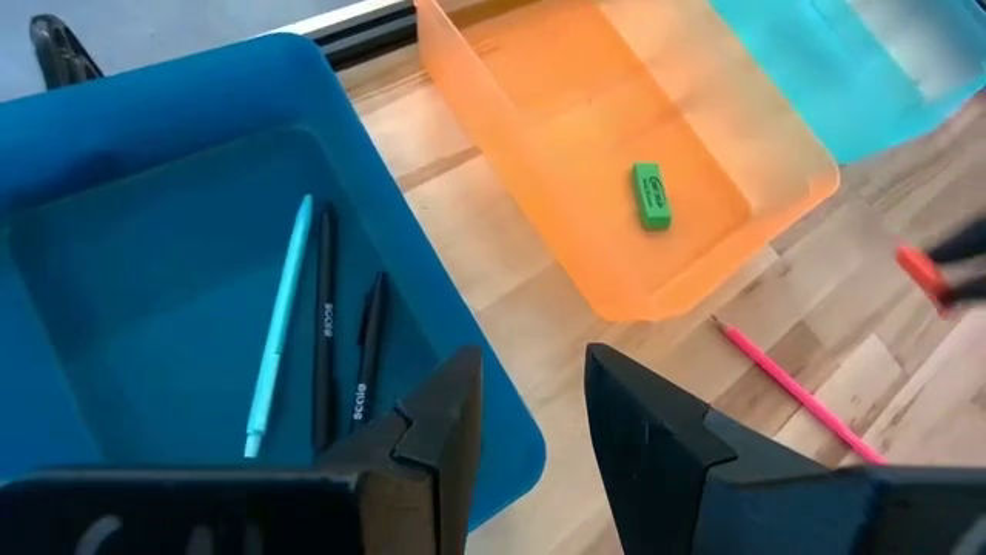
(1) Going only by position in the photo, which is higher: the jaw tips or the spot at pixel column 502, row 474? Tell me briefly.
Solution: The jaw tips are higher in the photo.
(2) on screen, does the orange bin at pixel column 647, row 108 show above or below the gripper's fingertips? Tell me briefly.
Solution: In the photo, the orange bin at pixel column 647, row 108 is above the gripper's fingertips.
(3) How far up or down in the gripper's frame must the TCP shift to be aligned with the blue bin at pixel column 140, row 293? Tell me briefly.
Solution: Go 4.0 cm down.
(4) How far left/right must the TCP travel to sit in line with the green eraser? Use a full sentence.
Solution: The lateral shift required before the jaws line up with the green eraser is 9.9 cm right.
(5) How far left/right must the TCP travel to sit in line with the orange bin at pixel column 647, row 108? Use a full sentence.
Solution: The lateral shift required before the jaws line up with the orange bin at pixel column 647, row 108 is 10.7 cm right.
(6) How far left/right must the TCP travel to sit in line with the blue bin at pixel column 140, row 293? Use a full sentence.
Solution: The lateral shift required before the jaws line up with the blue bin at pixel column 140, row 293 is 19.9 cm left.
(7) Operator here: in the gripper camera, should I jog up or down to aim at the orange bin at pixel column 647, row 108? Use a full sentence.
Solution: For the jaws to point directly at the orange bin at pixel column 647, row 108, the camera frame direction is up.
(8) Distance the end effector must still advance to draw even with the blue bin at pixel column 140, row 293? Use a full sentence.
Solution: The along-axis distance from the fingertips to the blue bin at pixel column 140, row 293 works out to 14.7 cm.
